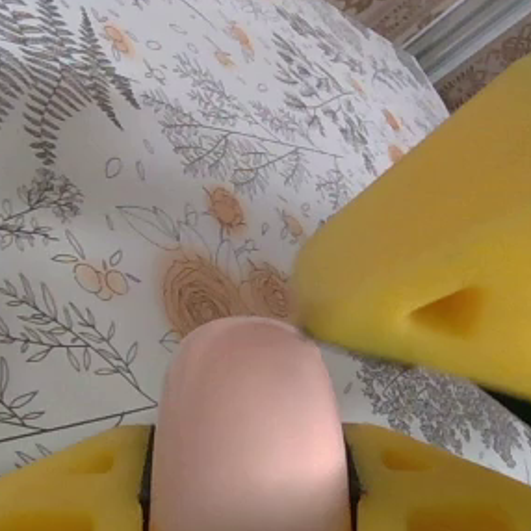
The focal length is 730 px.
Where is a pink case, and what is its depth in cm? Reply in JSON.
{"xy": [247, 403], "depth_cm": 7.0}
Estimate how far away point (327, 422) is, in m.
0.07
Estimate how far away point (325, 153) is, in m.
0.39
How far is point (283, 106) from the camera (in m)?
0.38
